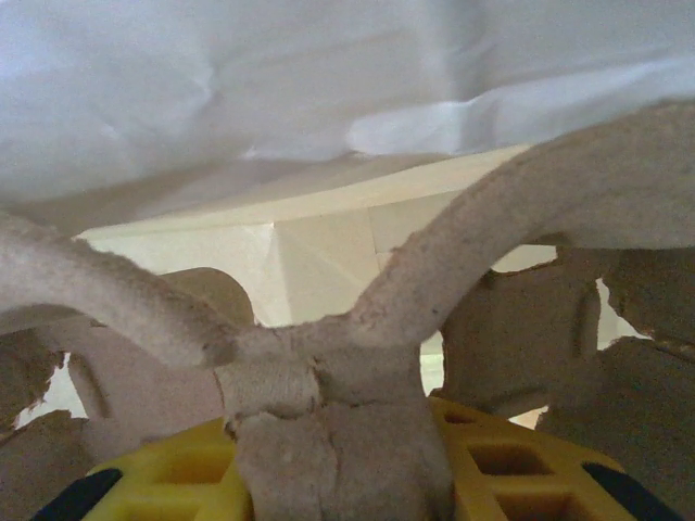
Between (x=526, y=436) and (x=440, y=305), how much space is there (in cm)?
3.2

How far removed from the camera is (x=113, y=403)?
0.10 meters

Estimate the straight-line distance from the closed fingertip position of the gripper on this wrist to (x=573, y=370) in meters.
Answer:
0.05

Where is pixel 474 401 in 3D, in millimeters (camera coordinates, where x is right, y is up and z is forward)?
(29, -31, 95)

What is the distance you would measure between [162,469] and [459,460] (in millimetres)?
46

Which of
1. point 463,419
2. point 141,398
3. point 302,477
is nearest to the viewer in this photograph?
point 302,477

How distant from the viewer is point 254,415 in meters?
0.06

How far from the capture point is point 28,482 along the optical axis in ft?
0.34

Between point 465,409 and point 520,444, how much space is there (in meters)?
0.01

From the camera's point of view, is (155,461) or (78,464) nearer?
(155,461)

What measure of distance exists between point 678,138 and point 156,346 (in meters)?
0.07

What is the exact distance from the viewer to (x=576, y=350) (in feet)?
0.32

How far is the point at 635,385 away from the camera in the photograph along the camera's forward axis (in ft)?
0.33

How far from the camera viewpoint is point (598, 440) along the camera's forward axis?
0.341ft

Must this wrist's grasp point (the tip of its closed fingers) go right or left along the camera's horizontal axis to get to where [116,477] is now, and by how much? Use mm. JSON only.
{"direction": "left", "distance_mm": 34}

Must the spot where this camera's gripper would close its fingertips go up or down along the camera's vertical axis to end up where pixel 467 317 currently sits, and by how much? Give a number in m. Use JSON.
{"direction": "up", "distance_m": 0.024}

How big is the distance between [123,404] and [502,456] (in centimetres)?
8.5

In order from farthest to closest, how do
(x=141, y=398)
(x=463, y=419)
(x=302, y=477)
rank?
(x=141, y=398) > (x=463, y=419) > (x=302, y=477)

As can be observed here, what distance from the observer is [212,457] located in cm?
7.1

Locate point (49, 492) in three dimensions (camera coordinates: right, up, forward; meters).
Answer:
(-0.071, -0.056, 0.103)

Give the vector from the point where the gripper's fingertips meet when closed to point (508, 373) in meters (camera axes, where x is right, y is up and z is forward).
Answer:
(0.036, 0.010, 0.002)

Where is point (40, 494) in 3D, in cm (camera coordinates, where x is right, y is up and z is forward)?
(-7.2, -5.6, 10.1)

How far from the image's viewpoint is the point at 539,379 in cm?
9.8

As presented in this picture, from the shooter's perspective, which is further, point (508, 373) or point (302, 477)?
point (508, 373)

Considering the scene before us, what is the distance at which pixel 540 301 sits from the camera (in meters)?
0.09

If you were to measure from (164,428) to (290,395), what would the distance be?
0.199 ft

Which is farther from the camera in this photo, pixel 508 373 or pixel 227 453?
pixel 508 373
